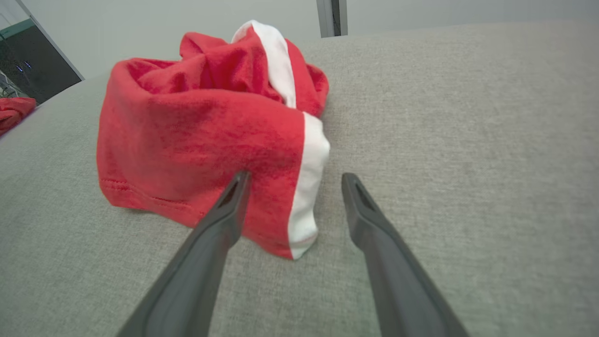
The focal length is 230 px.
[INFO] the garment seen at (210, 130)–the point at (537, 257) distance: 0.151 m.
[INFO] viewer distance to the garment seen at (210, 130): 0.101 m.
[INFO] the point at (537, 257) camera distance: 0.093 m.
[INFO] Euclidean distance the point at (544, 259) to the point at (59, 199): 0.313 m.
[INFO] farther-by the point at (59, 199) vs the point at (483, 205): 0.068 m.
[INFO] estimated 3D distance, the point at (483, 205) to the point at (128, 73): 0.192 m.
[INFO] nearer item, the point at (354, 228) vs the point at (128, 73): The point at (354, 228).
